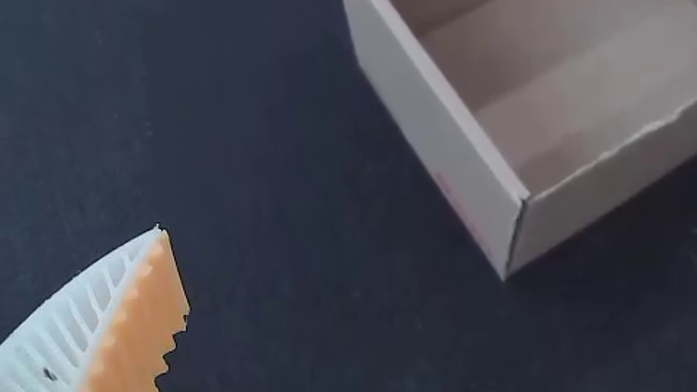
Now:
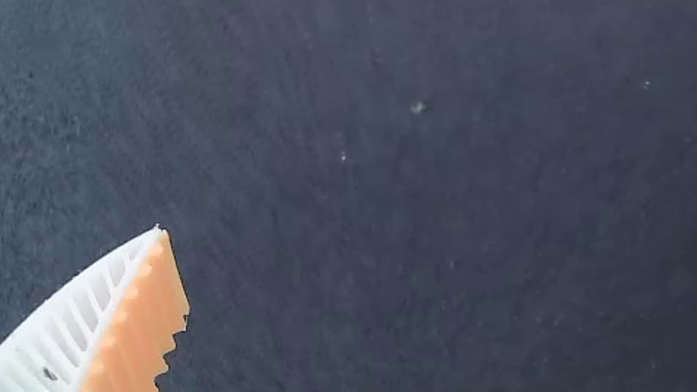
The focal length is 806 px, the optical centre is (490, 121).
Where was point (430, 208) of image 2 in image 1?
[157, 48]
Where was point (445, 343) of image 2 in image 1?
[181, 132]
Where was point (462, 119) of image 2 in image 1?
out of view
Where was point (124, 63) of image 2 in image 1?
out of view
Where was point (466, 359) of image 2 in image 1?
[199, 138]
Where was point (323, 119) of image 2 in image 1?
[81, 21]
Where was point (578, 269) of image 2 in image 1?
[266, 53]
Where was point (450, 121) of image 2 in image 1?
out of view
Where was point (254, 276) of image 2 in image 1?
[51, 134]
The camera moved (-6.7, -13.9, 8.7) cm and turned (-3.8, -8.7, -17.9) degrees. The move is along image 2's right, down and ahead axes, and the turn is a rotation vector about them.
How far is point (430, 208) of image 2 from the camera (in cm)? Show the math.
In image 1: (157, 48)
Lens distortion: too large to triangulate
Depth by eye ≈ 30.9 cm
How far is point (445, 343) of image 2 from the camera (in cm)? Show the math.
In image 1: (181, 132)
Lens distortion: too large to triangulate
Depth by eye ≈ 28.9 cm
